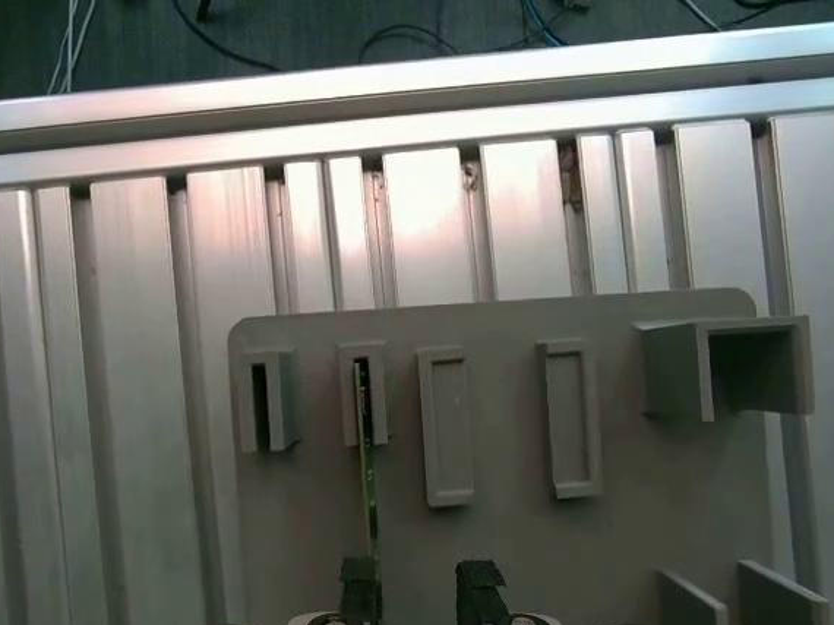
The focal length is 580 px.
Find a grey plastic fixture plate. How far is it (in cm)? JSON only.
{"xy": [526, 454], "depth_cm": 22.3}
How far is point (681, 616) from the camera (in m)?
0.207
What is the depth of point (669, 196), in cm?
23.6
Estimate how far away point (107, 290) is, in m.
0.234
